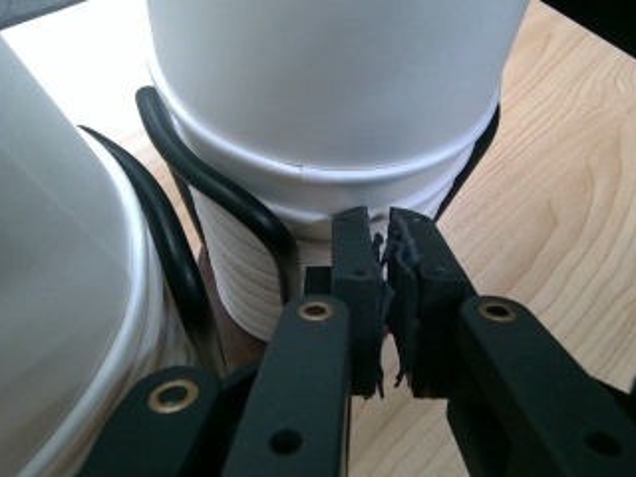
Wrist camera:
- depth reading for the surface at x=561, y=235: 25.8 cm
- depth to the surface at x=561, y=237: 25.7 cm
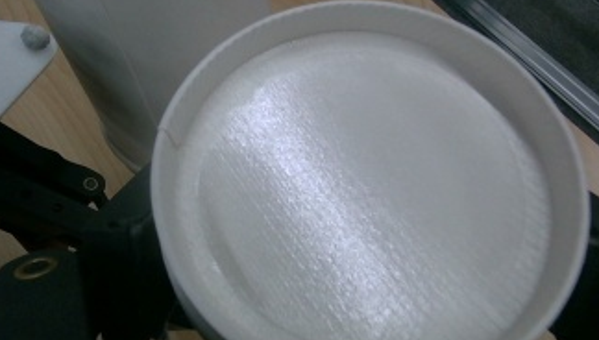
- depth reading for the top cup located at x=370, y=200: 7.4 cm
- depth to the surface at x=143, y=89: 13.5 cm
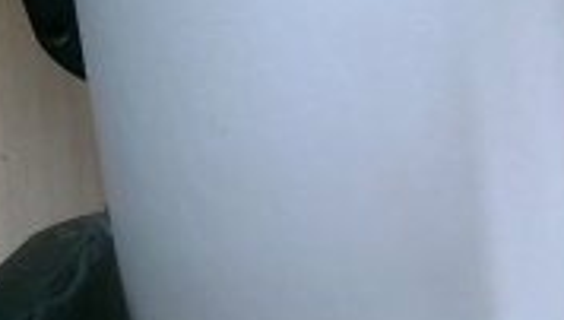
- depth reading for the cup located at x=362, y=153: 6.6 cm
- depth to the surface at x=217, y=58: 6.8 cm
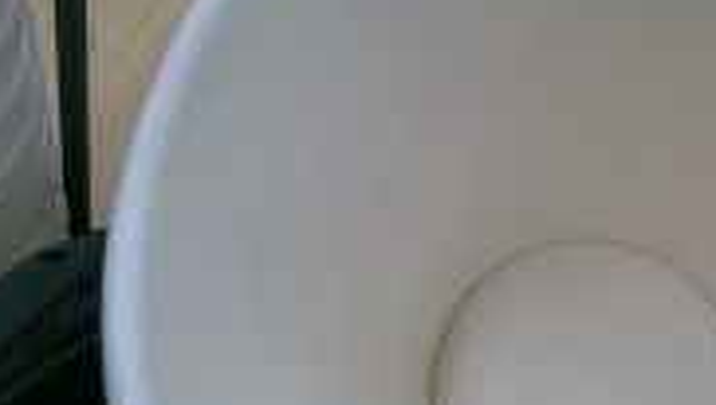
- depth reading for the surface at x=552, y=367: 14.9 cm
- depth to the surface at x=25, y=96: 18.6 cm
